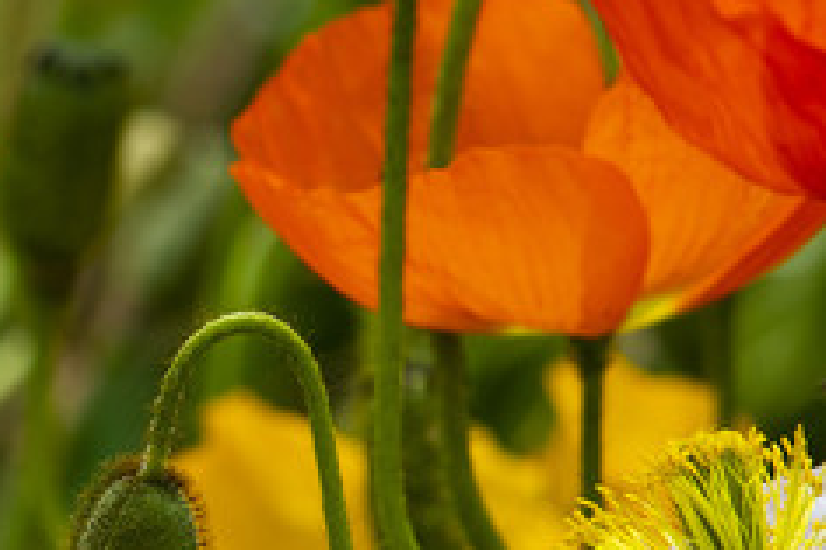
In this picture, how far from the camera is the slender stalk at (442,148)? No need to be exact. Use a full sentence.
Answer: The estimated depth of the slender stalk at (442,148) from the camera is 43 centimeters.
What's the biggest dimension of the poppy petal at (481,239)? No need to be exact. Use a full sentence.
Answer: Physically, the poppy petal at (481,239) is about 4 centimeters in length.
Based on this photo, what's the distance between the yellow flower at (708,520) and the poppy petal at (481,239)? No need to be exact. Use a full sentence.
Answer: In the real scene, the yellow flower at (708,520) and the poppy petal at (481,239) are separated by 5 centimeters, point to point.
